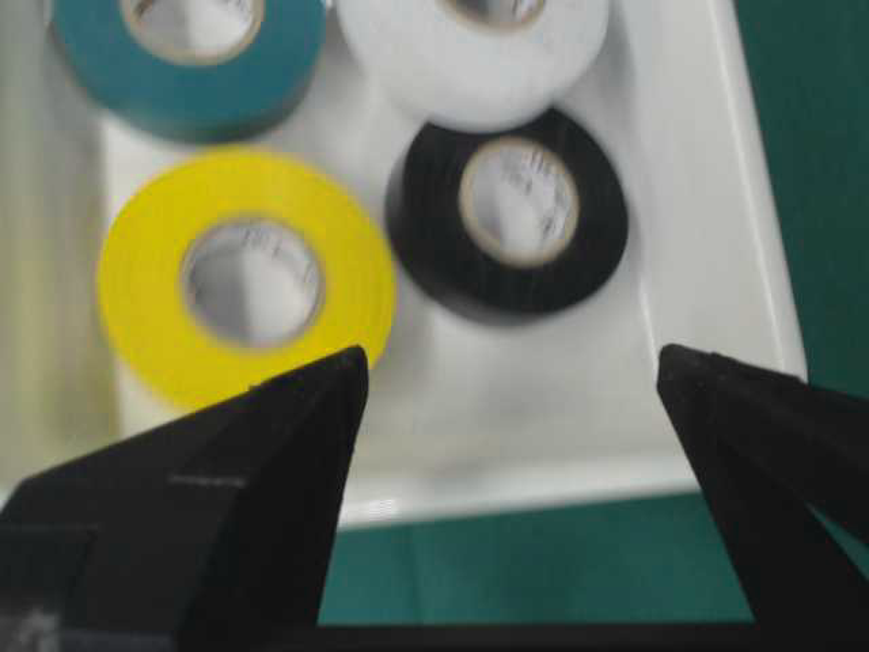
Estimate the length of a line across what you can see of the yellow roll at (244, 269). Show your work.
Actual span ≈ 7.4 cm
Opposite edges: (100, 304), (380, 237)
Span in pixels = √((380 − 100)² + (304 − 237)²) = 288 px
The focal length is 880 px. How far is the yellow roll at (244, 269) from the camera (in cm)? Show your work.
Depth = focal length × actual span ÷ span in pixels = 880 × 7.4 ÷ 288 = 22.6 cm
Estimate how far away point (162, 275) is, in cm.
22.1
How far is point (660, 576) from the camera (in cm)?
26.5
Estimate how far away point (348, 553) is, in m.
0.241
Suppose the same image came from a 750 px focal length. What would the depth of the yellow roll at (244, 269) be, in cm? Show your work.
Depth = focal length × actual span ÷ span in pixels = 750 × 7.4 ÷ 288 = 19.3 cm
